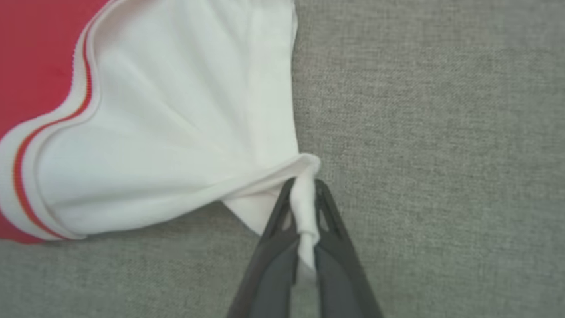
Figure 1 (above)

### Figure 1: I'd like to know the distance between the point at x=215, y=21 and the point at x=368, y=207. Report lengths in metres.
About 0.098 m

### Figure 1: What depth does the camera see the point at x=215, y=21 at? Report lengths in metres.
About 0.134 m

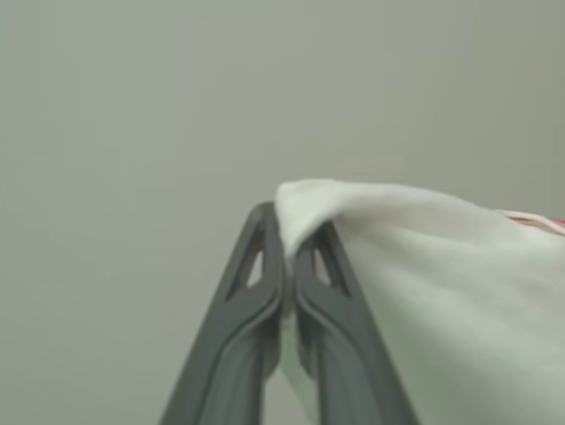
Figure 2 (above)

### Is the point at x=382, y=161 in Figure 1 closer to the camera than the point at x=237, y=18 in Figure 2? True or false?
True

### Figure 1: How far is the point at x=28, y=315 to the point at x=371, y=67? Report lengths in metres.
About 0.185 m

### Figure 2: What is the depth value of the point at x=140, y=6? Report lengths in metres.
About 0.377 m

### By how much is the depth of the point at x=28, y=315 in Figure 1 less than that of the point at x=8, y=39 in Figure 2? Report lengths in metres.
0.222 m

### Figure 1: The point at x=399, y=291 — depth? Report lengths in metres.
About 0.124 m

